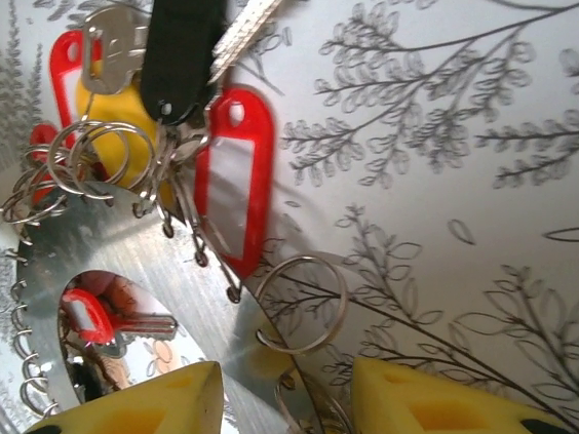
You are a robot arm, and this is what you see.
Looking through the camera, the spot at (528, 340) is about 7.2 cm away.
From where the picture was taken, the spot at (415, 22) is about 7.3 cm away.
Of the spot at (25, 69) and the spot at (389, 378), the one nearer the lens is the spot at (389, 378).
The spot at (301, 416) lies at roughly 9.7 cm from the camera.
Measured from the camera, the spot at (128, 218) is 10.3 cm away.
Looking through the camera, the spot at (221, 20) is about 9.5 cm away.
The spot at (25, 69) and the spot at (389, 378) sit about 16.8 cm from each other.
